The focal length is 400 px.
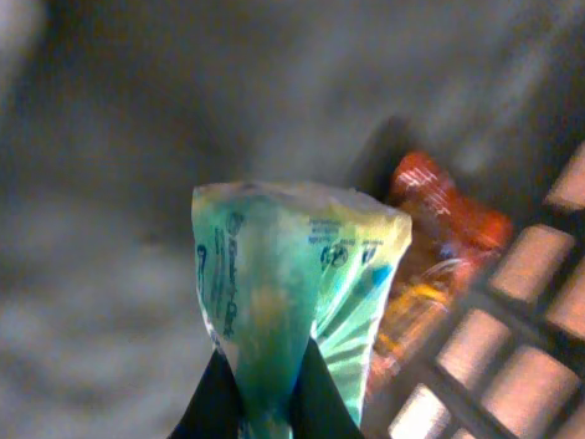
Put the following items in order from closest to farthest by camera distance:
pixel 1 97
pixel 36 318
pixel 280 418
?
pixel 280 418 → pixel 1 97 → pixel 36 318

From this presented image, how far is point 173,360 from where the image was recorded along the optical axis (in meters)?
0.15

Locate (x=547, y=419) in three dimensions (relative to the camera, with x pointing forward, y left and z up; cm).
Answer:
(12.1, -7.5, -5.9)

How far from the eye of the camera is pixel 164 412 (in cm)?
15.6

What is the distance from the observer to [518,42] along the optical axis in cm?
14.3

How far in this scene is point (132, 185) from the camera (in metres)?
0.12

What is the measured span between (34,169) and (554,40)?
0.588 feet

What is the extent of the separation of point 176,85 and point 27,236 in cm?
6.7

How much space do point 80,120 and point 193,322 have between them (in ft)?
0.26

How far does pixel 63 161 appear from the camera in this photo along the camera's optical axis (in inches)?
4.61

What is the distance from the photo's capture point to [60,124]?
0.11m

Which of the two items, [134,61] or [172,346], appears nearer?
[134,61]

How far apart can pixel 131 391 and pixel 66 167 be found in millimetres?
87

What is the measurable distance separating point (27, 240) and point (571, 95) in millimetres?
189

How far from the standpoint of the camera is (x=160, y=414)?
0.16 meters

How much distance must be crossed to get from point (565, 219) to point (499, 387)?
0.06m

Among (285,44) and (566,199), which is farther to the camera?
(566,199)

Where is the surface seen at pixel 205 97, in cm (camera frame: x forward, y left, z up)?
(12.1, 2.7, 3.7)

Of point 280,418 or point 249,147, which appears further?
point 249,147

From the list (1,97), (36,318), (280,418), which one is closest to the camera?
(280,418)

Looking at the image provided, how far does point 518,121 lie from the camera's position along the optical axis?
152mm

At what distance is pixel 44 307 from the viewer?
13.0 centimetres

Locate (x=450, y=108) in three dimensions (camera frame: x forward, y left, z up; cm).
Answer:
(14.4, -5.5, 3.9)
